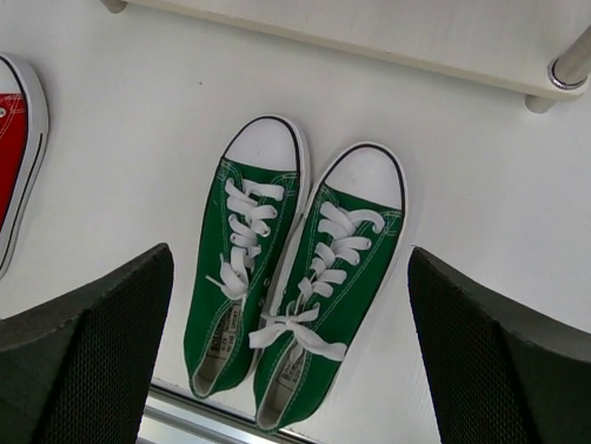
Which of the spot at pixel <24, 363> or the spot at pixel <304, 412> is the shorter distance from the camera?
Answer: the spot at pixel <24, 363>
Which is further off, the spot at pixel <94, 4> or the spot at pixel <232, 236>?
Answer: the spot at pixel <94, 4>
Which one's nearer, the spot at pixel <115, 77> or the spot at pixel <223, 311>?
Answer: the spot at pixel <223, 311>
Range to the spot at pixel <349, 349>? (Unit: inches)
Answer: approximately 16.8 in
